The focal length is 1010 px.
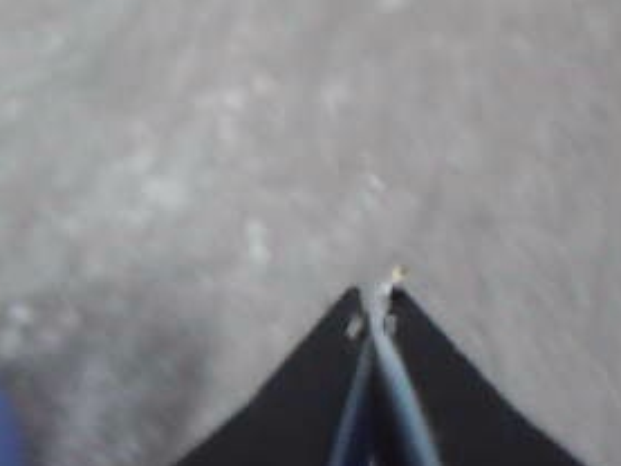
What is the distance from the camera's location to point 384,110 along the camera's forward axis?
1.371 feet

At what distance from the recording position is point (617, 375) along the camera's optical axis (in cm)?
27.8

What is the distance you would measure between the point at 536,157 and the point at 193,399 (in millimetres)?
147

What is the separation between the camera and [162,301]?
1.361 feet

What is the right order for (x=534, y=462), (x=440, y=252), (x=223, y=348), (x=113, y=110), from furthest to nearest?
(x=113, y=110), (x=223, y=348), (x=440, y=252), (x=534, y=462)

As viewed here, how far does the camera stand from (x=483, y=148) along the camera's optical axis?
14.50 inches

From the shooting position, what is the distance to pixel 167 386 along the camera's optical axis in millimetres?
380

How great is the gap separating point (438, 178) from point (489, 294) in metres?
0.064

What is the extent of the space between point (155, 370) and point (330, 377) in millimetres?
293

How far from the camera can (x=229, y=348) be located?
1.226ft

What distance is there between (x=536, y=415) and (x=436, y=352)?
185 millimetres

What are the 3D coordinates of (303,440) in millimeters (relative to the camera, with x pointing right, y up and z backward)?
(0, -18, -92)

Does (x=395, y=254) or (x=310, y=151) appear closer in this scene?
(x=395, y=254)

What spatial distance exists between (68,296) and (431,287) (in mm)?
187

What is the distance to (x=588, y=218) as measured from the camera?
31.9cm

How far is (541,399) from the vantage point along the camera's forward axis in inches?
11.29

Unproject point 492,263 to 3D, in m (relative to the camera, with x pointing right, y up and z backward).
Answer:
(0.059, -0.010, -0.329)

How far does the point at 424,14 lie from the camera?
450 millimetres

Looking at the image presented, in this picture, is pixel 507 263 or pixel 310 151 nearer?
pixel 507 263

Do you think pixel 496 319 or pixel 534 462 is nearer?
pixel 534 462

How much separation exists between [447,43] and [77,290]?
0.194 meters

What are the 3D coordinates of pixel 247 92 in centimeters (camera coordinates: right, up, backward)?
(-3.1, 6.8, -49.0)

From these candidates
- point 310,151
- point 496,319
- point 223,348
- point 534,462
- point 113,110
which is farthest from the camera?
point 113,110
